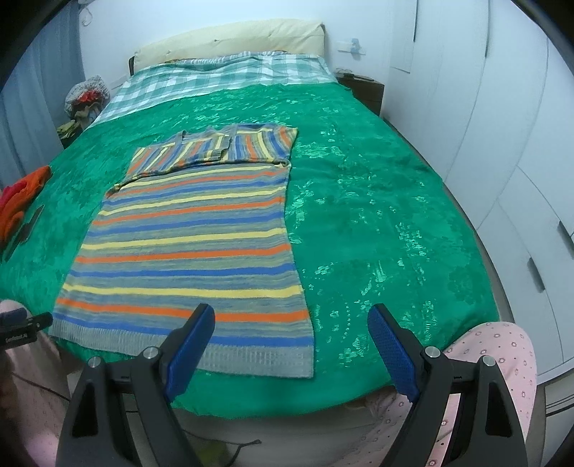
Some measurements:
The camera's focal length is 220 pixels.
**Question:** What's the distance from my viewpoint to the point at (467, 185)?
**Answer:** Approximately 860 mm

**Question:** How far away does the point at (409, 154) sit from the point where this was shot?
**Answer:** Approximately 395 mm

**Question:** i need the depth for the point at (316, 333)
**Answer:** Approximately 202 mm

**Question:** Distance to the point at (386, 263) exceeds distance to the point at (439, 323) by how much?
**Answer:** Approximately 53 mm

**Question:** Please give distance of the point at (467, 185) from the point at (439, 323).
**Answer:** Approximately 1077 mm

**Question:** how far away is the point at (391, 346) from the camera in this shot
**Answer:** Approximately 84 mm

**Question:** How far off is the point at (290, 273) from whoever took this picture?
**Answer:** Approximately 242 mm

